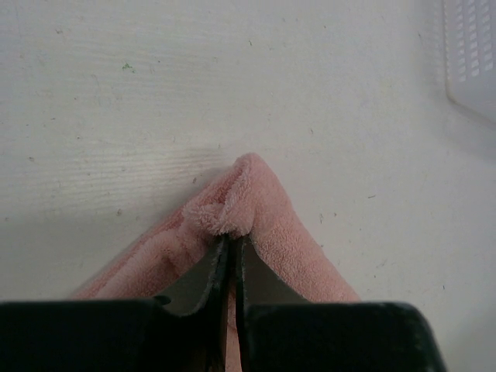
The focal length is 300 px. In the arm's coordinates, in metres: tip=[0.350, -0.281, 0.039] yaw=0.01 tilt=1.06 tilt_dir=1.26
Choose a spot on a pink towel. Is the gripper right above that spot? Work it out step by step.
Pink towel: pixel (245, 201)
Spot straight below the gripper: (210, 236)
Offset right in the picture ≈ -0.001 m
Offset up in the picture ≈ 0.017 m
Picture right, in the arm's axes = (cos(yaw), sin(yaw)) = (cos(0.01), sin(0.01)) = (1.000, 0.010)
Picture up, in the arm's axes = (-sin(yaw), cos(yaw)) = (-0.010, 1.000)
Move = offset right × picture right + offset up × picture up = -0.001 × (1.000, 0.010) + 0.017 × (-0.010, 1.000) = (-0.001, 0.017) m
New position = tip + move = (0.350, -0.281) + (-0.001, 0.017) = (0.349, -0.264) m
Distance to move = √((-0.001)² + 0.017²) = 0.017 m
Lined up (within 0.02 m)? 0.017 < 0.02, so yes
